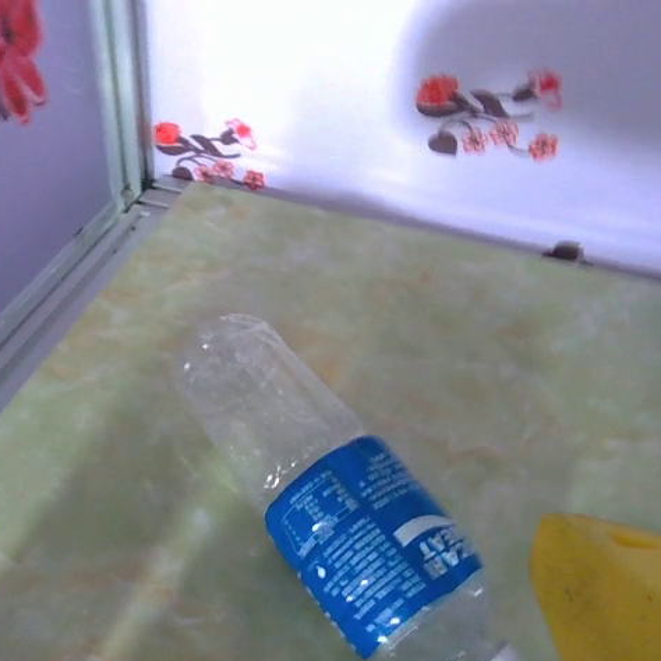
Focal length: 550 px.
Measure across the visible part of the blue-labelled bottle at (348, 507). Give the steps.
True size: about 6.3 cm
Endpoints: (285, 557), (403, 466)
Size in pixels = sqrt((403 - 285)^2 + (557 - 466)^2) = 149 px
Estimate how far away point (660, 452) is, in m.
0.317
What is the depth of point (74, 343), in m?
0.353
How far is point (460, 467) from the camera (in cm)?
30.2
